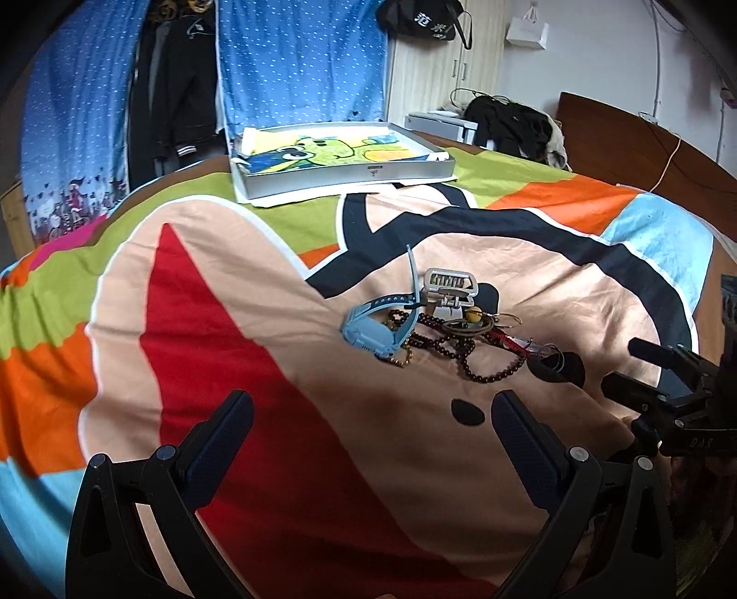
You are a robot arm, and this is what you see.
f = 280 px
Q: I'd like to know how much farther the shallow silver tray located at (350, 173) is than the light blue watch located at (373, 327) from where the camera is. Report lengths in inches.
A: 3.4 in
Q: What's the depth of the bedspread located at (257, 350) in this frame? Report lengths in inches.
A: 8.1 in
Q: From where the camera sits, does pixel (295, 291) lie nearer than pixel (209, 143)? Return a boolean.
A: true
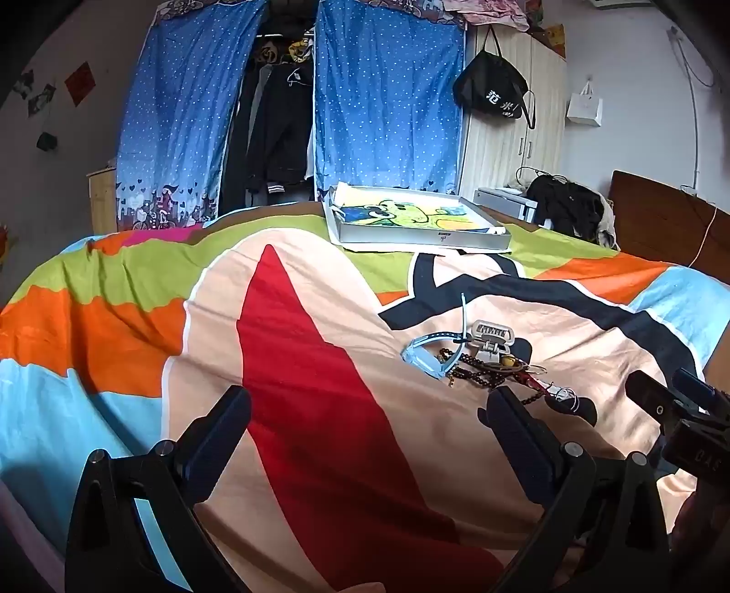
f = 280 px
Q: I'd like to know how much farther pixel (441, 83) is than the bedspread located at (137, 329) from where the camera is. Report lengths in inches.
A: 24.8 in
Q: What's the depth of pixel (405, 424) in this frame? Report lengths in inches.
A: 8.5 in
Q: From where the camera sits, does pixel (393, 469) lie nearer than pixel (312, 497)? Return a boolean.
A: false
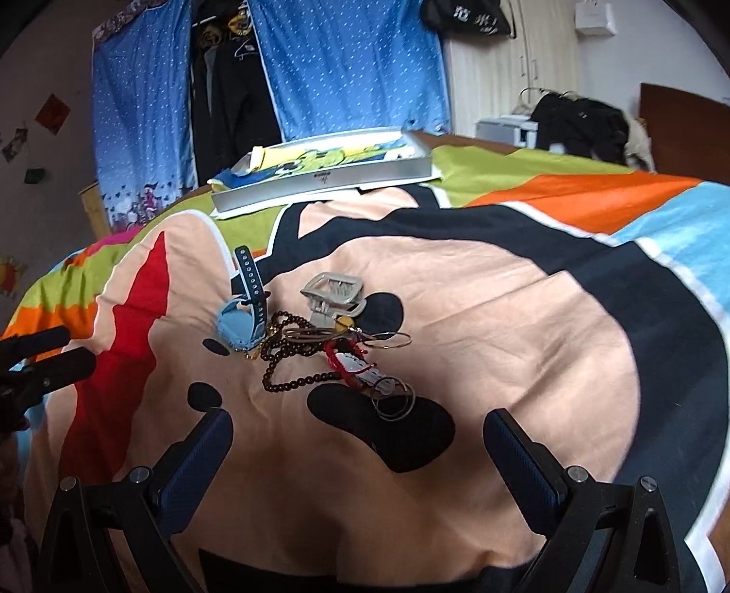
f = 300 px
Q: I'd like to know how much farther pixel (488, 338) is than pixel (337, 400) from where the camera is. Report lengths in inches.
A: 1.1 in
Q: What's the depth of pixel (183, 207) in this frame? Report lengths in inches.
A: 18.1 in
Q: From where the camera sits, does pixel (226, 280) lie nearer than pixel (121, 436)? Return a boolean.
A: false
